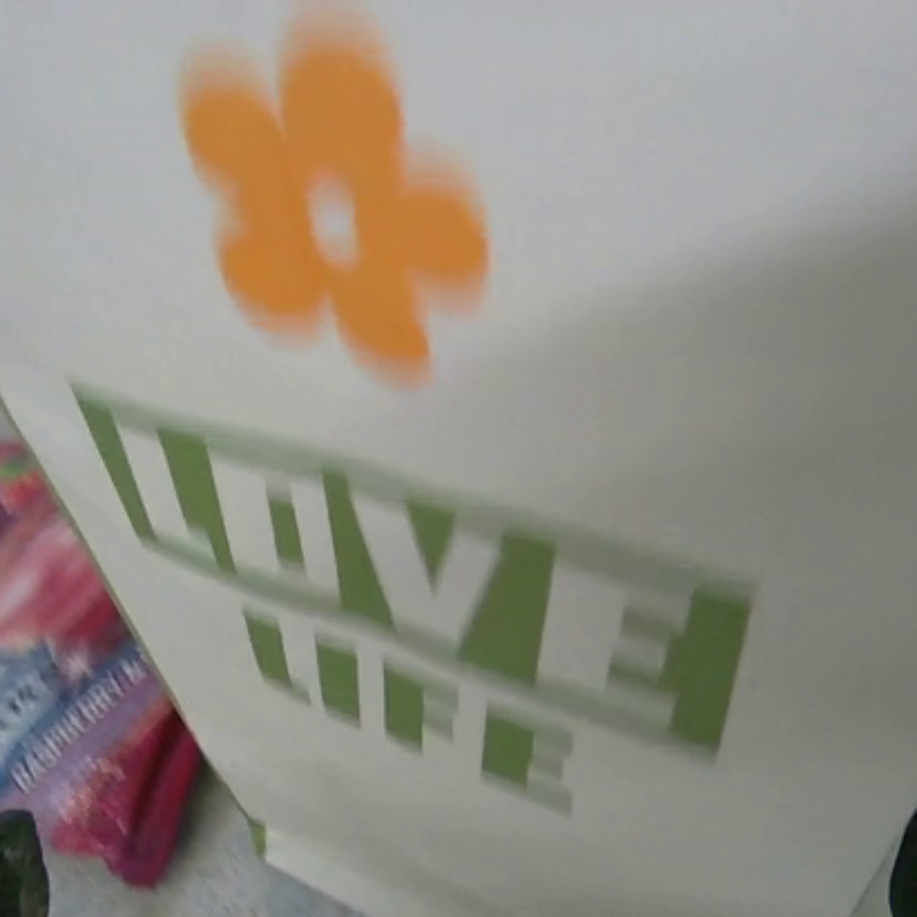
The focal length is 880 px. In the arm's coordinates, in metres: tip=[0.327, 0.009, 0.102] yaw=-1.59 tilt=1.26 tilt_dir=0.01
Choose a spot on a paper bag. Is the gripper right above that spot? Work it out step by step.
Paper bag: pixel (570, 413)
Spot straight below the gripper: below the picture
Gap right in the picture ≈ 0.013 m
Gap up in the picture ≈ 0.008 m
Picture right, in the arm's axes = (cos(yaw), sin(yaw)) = (cos(-1.59), sin(-1.59)) = (-0.019, -1.000)
Picture up, in the arm's axes = (-sin(yaw), cos(yaw)) = (1.000, -0.019)
Move = gap right × picture right + gap up × picture up = 0.013 × (-0.019, -1.000) + 0.008 × (1.000, -0.019) = (0.008, -0.013) m
Target = tip + move = (0.327, 0.009) + (0.008, -0.013) = (0.335, -0.004) m
Length of the move = √(0.008² + (-0.013)²) = 0.015 m
Lined up (within 0.02 m)? 0.015 < 0.02, so yes
